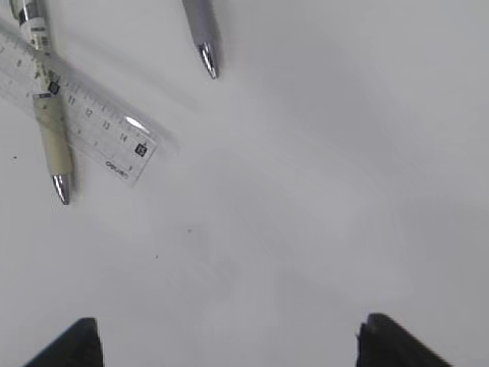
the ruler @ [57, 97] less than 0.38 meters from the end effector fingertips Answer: Yes.
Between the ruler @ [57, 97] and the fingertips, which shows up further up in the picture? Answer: The ruler @ [57, 97].
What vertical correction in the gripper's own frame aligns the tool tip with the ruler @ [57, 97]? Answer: Up: 0.030 meters.
